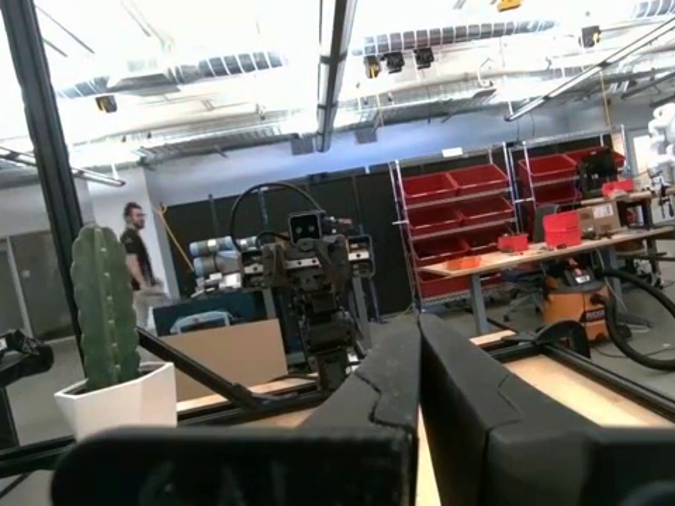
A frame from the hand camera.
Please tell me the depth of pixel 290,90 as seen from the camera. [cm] 475.4 cm.
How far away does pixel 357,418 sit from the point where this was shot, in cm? 5.9 cm.
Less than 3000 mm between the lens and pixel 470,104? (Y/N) N.
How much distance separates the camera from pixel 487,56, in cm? 467.7 cm.
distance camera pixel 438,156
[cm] 493.4 cm.
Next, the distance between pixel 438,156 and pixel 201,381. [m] 4.552 m.
